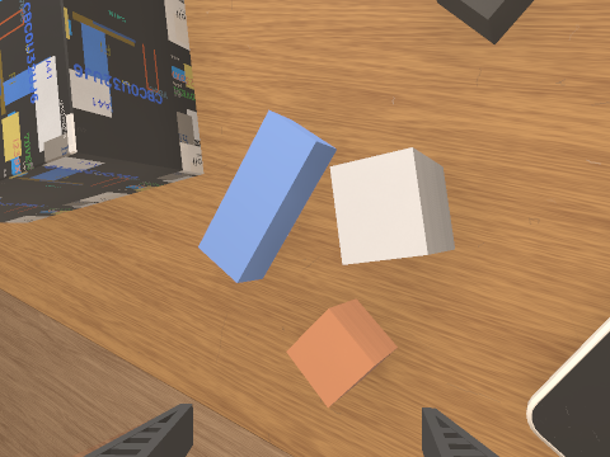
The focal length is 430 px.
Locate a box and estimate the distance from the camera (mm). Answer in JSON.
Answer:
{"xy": [55, 105], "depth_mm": 207}

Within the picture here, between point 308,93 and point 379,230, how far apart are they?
10.9 centimetres

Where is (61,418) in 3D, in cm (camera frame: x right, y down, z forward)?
(-83.9, 65.8, 153.2)

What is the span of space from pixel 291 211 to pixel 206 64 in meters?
0.117

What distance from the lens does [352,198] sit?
0.163m

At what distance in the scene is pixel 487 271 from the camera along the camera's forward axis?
7.31 inches

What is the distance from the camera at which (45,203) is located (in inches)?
11.83

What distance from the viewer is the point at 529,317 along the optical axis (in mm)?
177

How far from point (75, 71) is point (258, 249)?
0.119m

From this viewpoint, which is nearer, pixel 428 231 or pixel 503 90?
pixel 428 231

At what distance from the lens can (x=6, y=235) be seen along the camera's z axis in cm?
38.2

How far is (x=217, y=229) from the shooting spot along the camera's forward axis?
9.23 inches

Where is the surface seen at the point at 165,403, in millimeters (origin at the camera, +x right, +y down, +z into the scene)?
(-407, 514, 1281)

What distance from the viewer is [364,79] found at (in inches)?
8.52

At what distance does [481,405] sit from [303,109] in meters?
0.173

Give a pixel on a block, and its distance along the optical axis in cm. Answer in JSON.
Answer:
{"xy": [341, 349], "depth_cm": 18.7}

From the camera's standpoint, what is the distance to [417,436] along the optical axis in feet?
0.660
